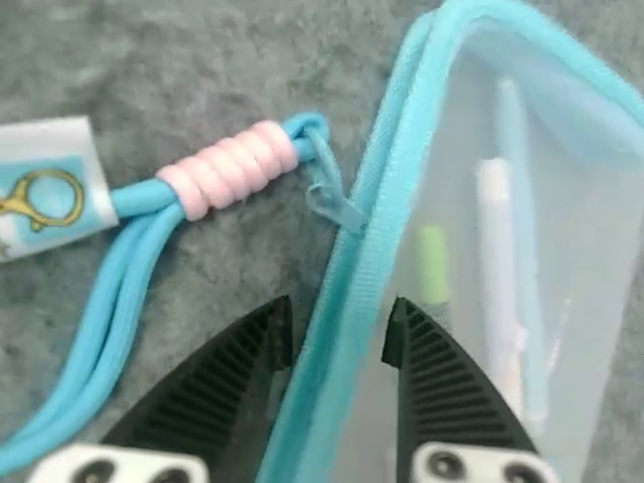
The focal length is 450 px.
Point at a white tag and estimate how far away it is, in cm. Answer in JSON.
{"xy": [40, 185], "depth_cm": 9.3}
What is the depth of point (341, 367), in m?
0.127
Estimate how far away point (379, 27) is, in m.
0.147
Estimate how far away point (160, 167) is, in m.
0.115
